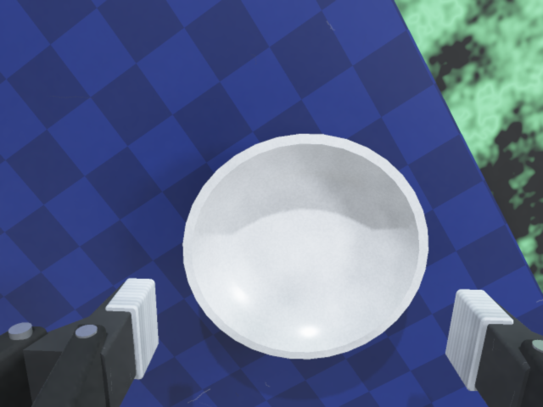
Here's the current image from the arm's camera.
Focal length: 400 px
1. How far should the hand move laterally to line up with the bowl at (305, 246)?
Right by 0.003 m
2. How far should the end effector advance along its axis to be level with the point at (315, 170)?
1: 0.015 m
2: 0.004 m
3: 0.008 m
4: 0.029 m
4
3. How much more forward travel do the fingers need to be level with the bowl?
0.031 m
